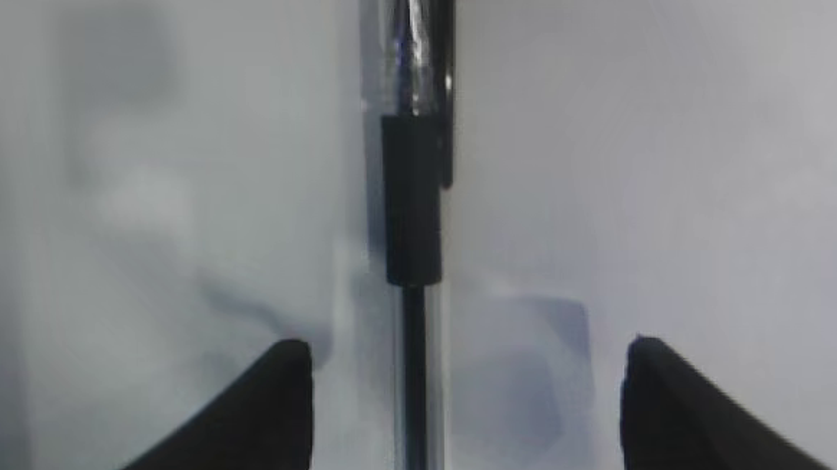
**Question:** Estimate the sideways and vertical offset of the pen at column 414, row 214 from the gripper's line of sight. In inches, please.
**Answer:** 0.4 inches left, 1.1 inches up

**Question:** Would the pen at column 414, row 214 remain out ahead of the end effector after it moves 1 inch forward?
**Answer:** No

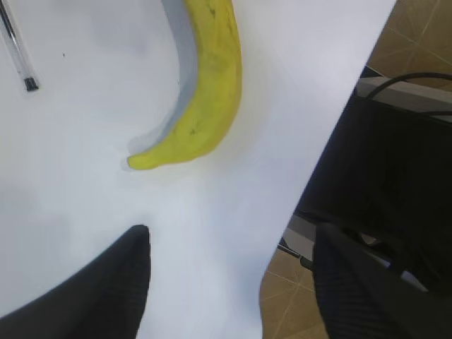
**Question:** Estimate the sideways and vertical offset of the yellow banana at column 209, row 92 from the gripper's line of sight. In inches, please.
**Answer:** 0.6 inches left, 1.1 inches up

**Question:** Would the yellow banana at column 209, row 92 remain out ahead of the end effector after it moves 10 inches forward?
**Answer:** No

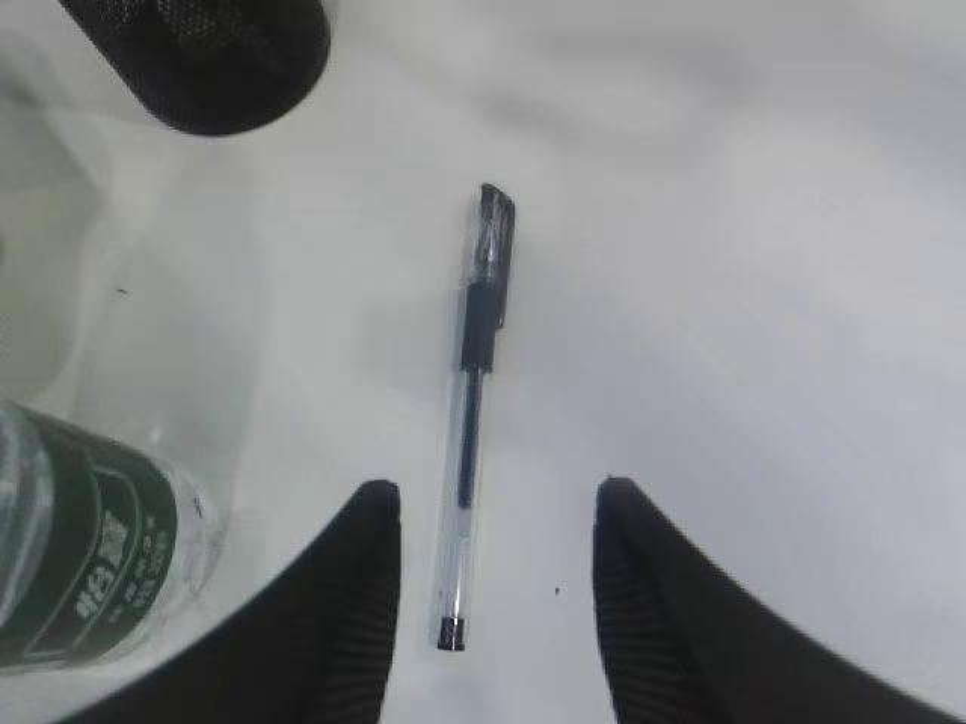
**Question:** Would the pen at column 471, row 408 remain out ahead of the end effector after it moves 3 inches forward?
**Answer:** Yes

